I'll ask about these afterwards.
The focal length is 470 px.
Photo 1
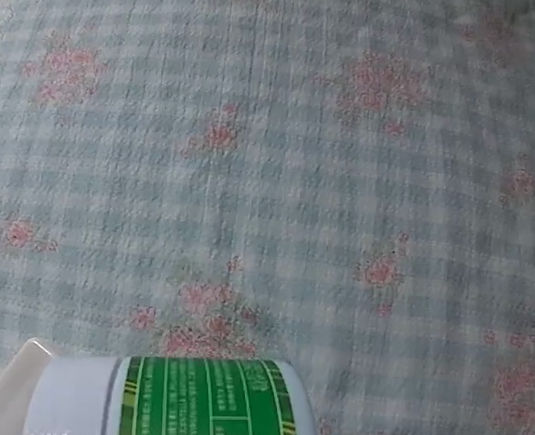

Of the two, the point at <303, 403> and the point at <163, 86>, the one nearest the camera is the point at <303, 403>.
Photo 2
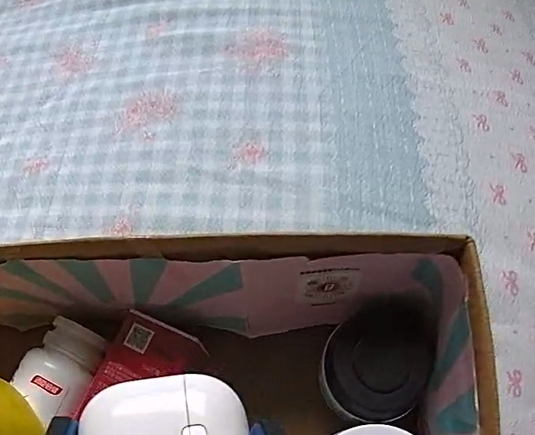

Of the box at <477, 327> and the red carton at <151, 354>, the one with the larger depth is the red carton.
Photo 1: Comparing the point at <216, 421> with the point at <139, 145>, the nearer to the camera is the point at <216, 421>.
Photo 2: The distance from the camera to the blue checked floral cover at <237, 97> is 34.9 cm.
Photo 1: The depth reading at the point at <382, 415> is 18.5 cm.
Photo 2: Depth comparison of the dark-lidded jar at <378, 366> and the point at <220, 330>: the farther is the point at <220, 330>.
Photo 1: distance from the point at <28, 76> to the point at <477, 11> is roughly 28.7 cm
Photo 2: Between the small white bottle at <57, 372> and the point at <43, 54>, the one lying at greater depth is the point at <43, 54>.
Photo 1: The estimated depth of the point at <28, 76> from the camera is 23.9 cm.
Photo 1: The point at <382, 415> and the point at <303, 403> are 11.7 cm apart.
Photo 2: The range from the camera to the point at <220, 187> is 31.3 cm.
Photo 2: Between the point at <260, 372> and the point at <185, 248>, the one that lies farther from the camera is the point at <260, 372>.
